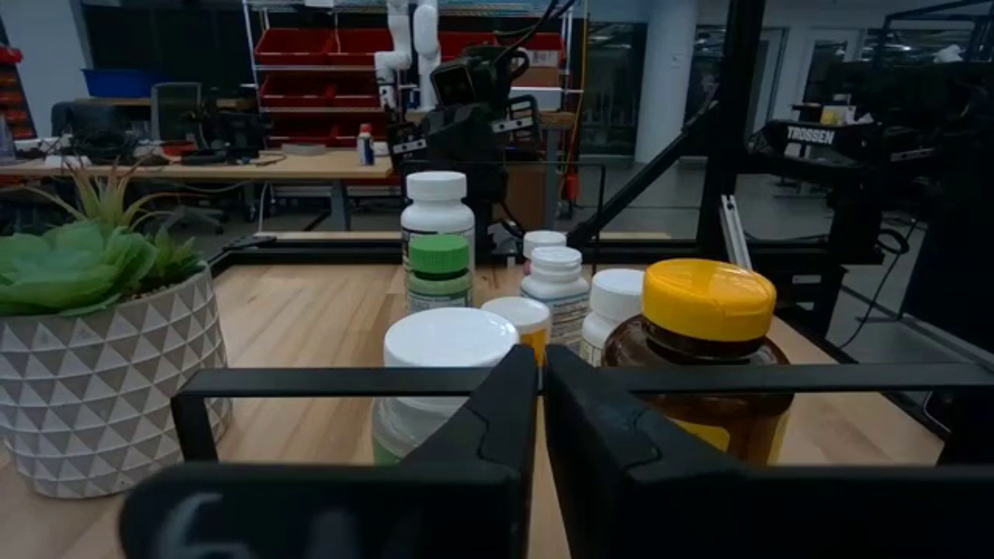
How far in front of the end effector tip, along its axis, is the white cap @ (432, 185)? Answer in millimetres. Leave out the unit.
328
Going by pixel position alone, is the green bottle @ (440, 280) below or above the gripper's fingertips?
Above.
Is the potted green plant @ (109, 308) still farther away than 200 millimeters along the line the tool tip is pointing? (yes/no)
No.
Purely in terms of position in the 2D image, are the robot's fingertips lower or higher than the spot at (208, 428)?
Higher.
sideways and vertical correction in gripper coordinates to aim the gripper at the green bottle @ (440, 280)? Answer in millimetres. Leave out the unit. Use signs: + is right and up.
(-53, -63)
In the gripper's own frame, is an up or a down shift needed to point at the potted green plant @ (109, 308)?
down
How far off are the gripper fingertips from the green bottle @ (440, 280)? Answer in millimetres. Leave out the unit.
252
